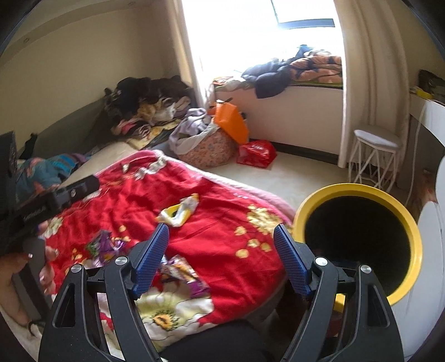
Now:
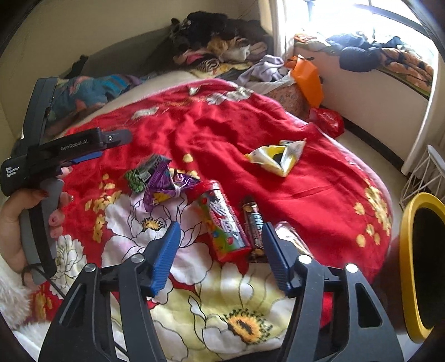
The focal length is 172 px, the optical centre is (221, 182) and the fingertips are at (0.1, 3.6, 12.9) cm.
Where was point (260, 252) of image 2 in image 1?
[166, 276]
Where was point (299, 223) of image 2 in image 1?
[187, 254]
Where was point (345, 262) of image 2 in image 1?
[228, 272]
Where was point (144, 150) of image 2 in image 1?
[95, 228]
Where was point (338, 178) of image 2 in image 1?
[223, 214]
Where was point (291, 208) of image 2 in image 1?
[182, 246]
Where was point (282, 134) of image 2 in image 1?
[181, 193]
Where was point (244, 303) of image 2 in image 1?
[160, 307]
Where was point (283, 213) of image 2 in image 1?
[176, 250]
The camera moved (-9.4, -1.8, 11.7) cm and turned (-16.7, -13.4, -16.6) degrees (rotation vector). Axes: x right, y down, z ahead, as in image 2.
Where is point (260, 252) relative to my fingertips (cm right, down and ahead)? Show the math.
Same point in image 1: (166, 276)
Lens distortion: too large to triangulate
Depth ≈ 15.6 cm
Right of the camera ≈ 3.9 cm
Down from the camera ≈ 6.9 cm
From the fingertips = (right, down, depth) - fingertips = (3.9, 6.9, 15.6) - (0.1, 3.6, 12.9) = (3.8, 3.3, 2.7) cm
If I closed now, would that point be between the fingertips? no
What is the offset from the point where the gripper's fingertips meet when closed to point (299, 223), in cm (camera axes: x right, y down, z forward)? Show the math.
Same point in image 1: (187, 254)
Lens distortion: too large to triangulate
Depth ≈ 16.3 cm
Right of the camera ≈ 8.3 cm
Down from the camera ≈ 4.3 cm
From the fingertips = (right, down, depth) - fingertips = (8.3, 4.3, 16.3) - (0.1, 3.6, 12.9) = (8.2, 0.7, 3.4) cm
If I closed now, would that point be between the fingertips? no
